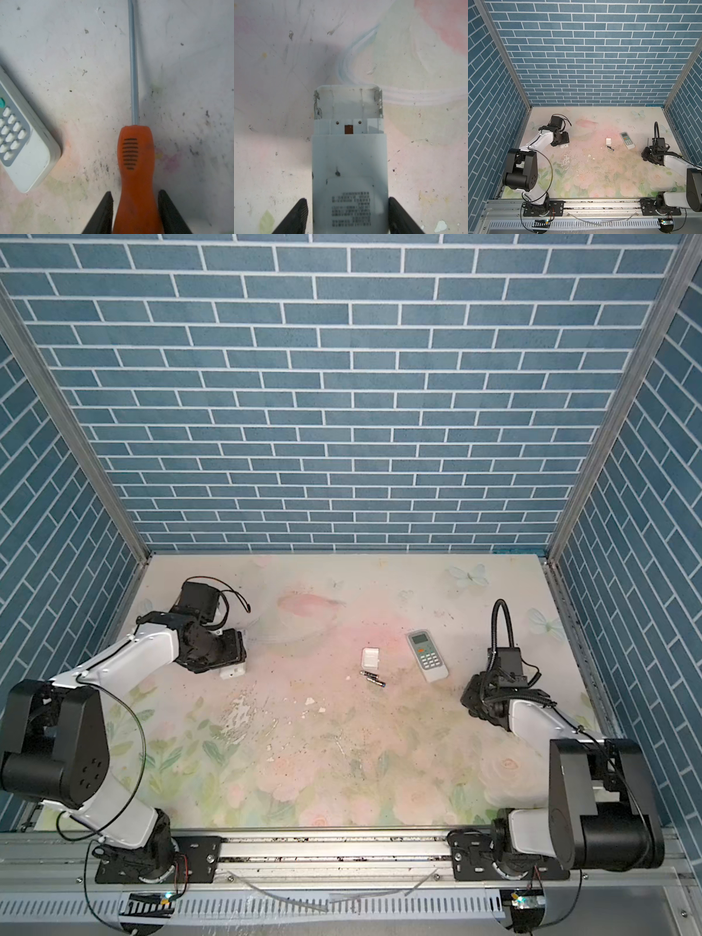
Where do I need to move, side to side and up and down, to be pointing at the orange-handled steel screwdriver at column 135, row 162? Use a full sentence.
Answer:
The in-plane displacement between the gripper axis and the orange-handled steel screwdriver at column 135, row 162 amounts to 0.2 cm right and 3.2 cm up.
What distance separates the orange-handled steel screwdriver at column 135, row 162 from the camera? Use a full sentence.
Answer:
The orange-handled steel screwdriver at column 135, row 162 is at a depth of 8.0 cm.
